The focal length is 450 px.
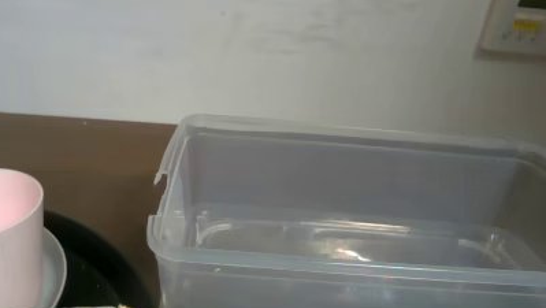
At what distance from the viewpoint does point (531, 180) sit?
1.334ft

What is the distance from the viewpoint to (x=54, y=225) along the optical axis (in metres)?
0.350

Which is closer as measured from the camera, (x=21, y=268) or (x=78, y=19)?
(x=21, y=268)

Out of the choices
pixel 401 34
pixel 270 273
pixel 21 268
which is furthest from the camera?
pixel 401 34

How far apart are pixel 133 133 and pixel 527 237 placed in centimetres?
45.4

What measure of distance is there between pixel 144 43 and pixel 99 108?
11.4 centimetres

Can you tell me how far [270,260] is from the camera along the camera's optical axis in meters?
0.225

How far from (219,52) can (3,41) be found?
27.5cm

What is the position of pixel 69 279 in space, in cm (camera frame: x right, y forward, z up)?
(-15.1, 31.6, -9.3)

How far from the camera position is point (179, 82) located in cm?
59.5

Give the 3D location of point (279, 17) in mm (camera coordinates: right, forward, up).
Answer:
(8, 568, 171)

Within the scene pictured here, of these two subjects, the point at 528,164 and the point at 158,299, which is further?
the point at 528,164

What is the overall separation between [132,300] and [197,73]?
14.17 inches

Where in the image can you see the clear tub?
(387, 248)

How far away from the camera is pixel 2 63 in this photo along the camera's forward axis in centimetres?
56.2

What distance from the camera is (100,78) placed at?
1.911 ft

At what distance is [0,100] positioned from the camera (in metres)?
0.584

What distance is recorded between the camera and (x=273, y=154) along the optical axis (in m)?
0.394
